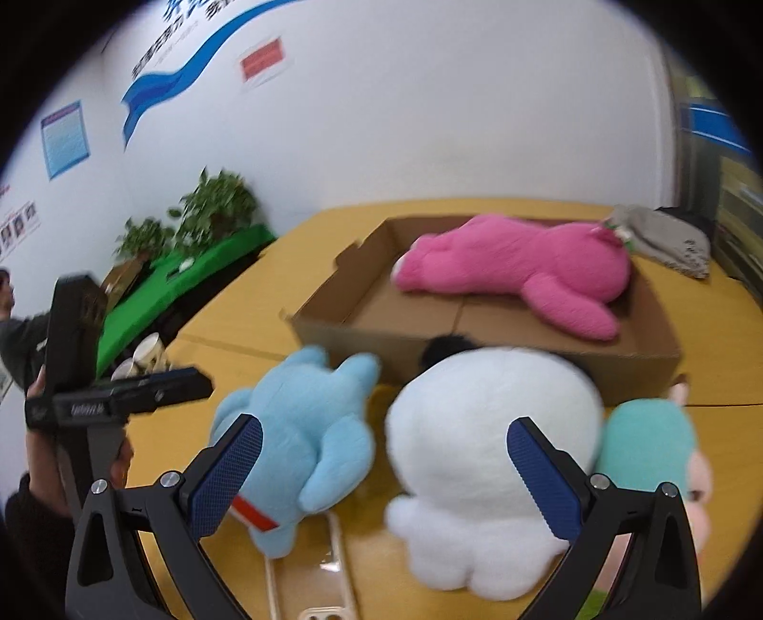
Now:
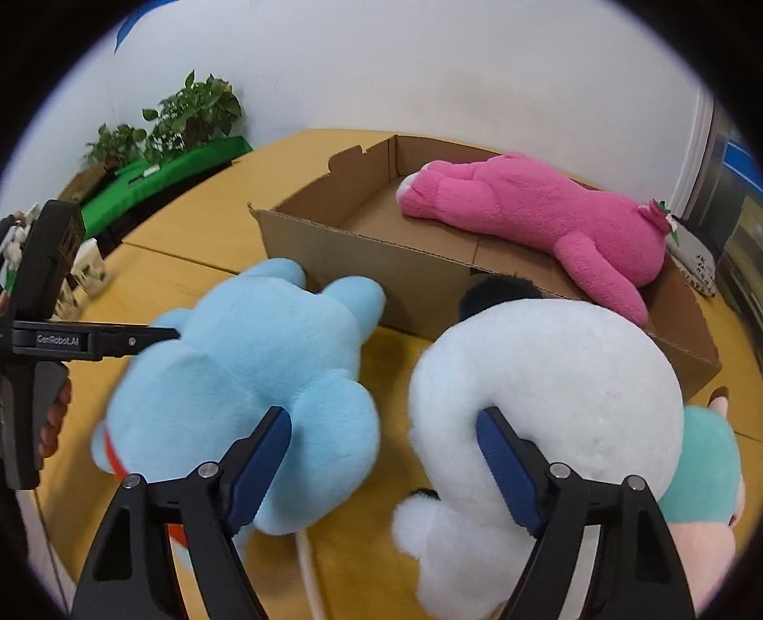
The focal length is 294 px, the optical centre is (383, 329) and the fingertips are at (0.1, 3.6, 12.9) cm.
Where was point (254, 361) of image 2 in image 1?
[296, 416]
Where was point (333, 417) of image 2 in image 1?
[341, 442]
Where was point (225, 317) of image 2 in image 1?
[275, 391]
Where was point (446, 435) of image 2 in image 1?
[402, 454]
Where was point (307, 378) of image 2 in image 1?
[329, 422]
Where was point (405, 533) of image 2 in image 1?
[394, 522]
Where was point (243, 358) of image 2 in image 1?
[290, 415]
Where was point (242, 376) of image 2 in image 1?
[290, 425]
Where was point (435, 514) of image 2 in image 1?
[413, 508]
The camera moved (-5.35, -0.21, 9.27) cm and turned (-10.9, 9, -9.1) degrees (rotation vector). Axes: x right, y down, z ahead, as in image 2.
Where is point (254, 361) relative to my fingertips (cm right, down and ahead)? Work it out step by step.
In image 1: (296, 416)
Lens distortion: too large to triangulate
Estimated depth ≈ 13.1 cm
Right of the camera ≈ -6.2 cm
Down from the camera ≈ 1.5 cm
From the fingertips = (right, down, depth) − fingertips = (-6.2, 1.5, 13.1) − (0.1, 3.6, 12.9) = (-6.3, -2.1, 0.2) cm
Between the fingers? no
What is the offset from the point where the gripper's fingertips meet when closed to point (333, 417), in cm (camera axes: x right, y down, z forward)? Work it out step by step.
In image 1: (341, 442)
Lens distortion: too large to triangulate
Estimated depth ≈ 12.3 cm
Right of the camera ≈ -2.2 cm
Down from the camera ≈ 3.8 cm
From the fingertips = (right, down, depth) − fingertips = (-2.2, 3.8, 12.3) − (0.1, 3.6, 12.9) = (-2.3, 0.2, -0.6) cm
Between the fingers? maybe
